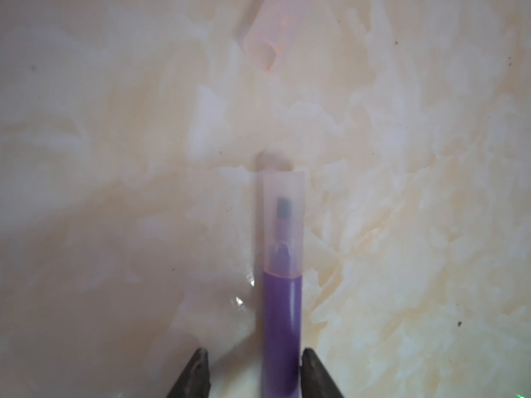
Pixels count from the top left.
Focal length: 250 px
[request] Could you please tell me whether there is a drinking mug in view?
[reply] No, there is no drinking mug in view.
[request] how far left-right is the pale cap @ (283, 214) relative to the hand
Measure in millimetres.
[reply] 13 mm right
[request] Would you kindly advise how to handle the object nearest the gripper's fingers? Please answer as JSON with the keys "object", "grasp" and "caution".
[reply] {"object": "purple marker with a translucent cap", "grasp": "close the fingers gently across the sides of the purple barrel", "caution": "avoid pulling on the cap, as it could come off, and keep the marker from rolling"}
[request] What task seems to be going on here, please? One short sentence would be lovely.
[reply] The gripper seems to be picking up or placing a purple marker on a pale marbled surface.
